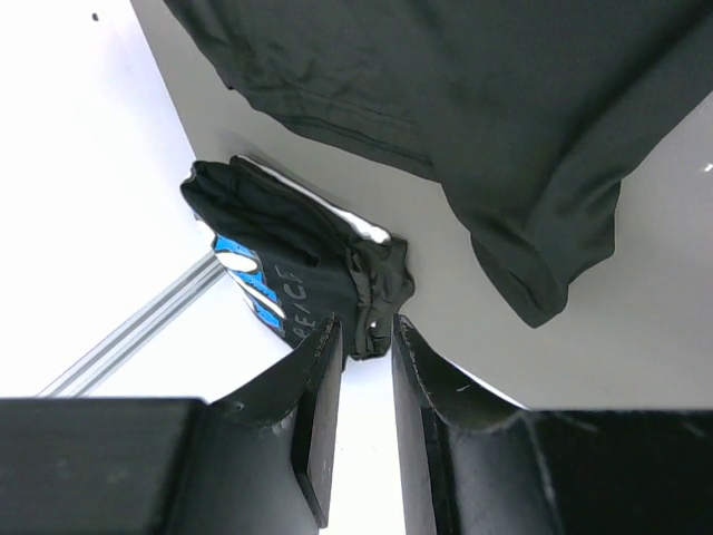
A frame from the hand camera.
[INFO] gap fingertips the black cloth at 526,105: 15.4 cm
